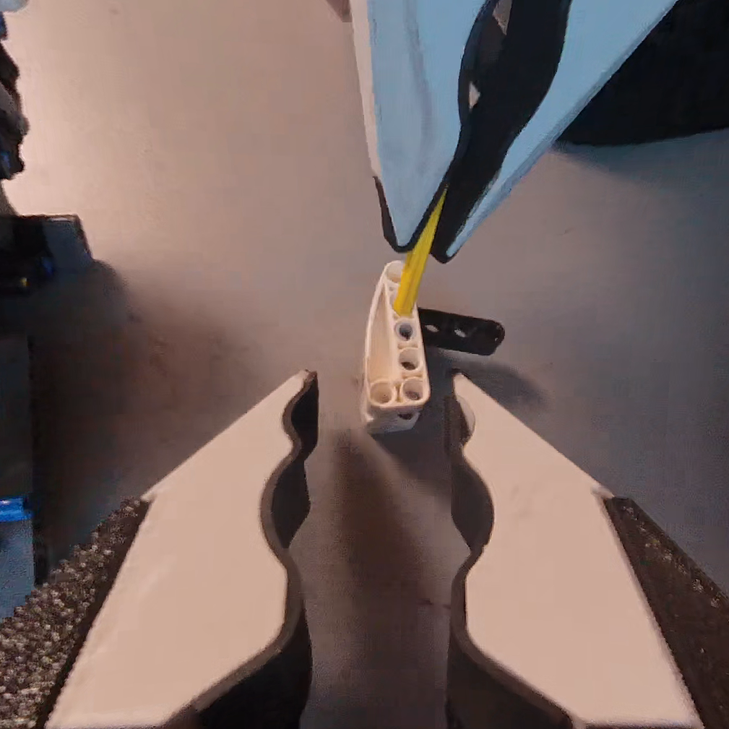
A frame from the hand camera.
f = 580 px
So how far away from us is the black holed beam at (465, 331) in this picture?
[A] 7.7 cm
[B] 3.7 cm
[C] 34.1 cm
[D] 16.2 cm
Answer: D
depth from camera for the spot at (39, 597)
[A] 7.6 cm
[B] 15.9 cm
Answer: A
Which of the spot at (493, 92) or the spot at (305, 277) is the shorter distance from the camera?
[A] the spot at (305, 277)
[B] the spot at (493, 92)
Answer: B
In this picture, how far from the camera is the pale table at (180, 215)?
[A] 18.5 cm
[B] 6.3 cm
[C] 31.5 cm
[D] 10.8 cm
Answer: A
